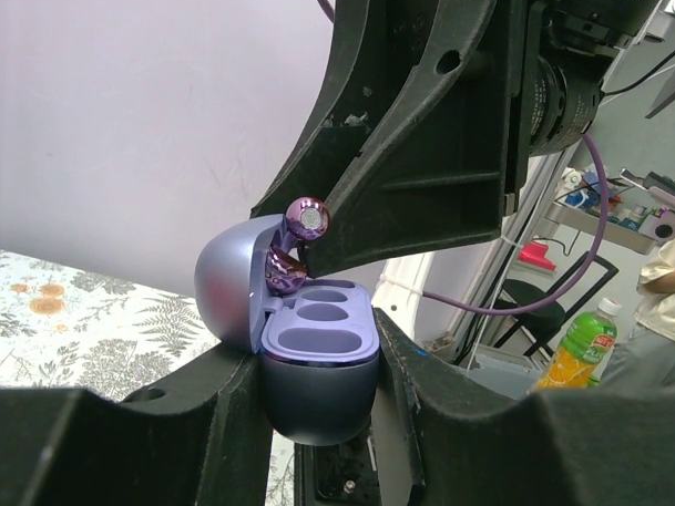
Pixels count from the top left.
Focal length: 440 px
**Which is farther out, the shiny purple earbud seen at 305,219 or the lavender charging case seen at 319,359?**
The shiny purple earbud

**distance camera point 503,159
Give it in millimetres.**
Approximately 156 mm

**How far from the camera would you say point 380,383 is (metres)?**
Approximately 0.10 m

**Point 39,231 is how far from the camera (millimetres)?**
Approximately 680 mm

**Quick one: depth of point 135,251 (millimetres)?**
Approximately 708 mm

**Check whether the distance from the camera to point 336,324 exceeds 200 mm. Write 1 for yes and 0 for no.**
0

